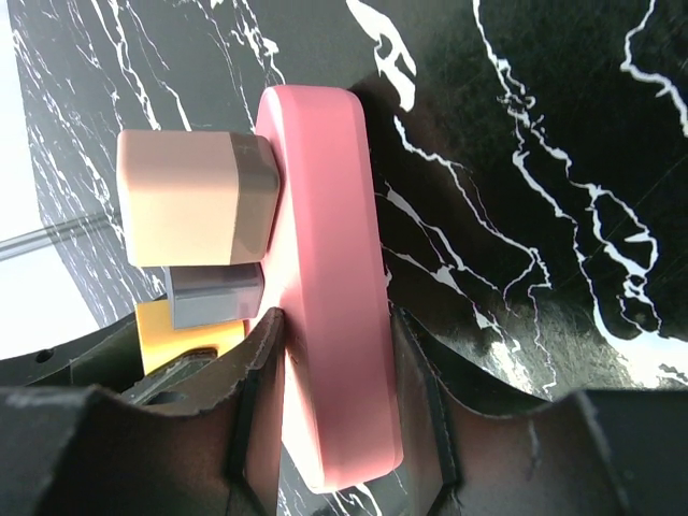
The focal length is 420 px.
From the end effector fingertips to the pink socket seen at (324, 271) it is 0.029 m.
